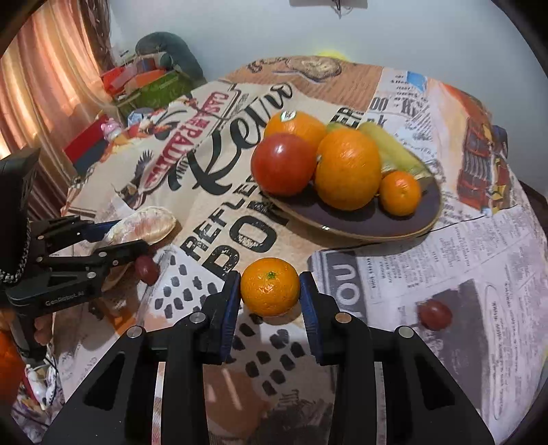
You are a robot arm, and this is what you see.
Consider the red tomato at x=284, y=160. Is the brown plate at x=368, y=223 to its right or its left in the image?
Right
In terms of width, is the red tomato at x=284, y=160 smaller than 7 centimetres? True or false?
True
Which side of the image would the small orange at x=400, y=193 move toward on its way to the red tomato at x=284, y=160, the left or the right?
Left
